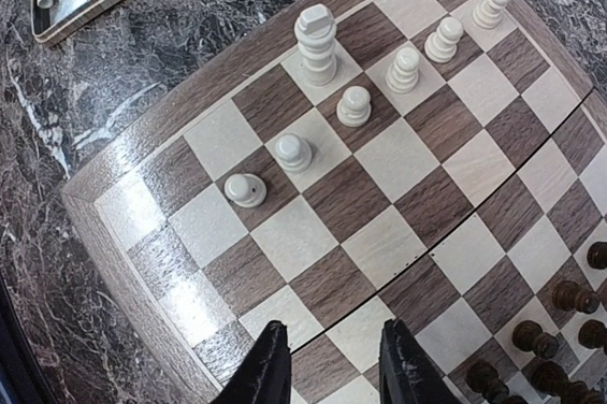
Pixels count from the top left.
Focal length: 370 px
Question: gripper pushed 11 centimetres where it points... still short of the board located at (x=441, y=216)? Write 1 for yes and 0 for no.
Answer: 0

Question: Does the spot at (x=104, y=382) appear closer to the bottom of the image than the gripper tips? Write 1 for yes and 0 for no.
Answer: 1

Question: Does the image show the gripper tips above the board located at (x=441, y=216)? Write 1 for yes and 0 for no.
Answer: 0

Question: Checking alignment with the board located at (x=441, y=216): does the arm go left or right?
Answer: right

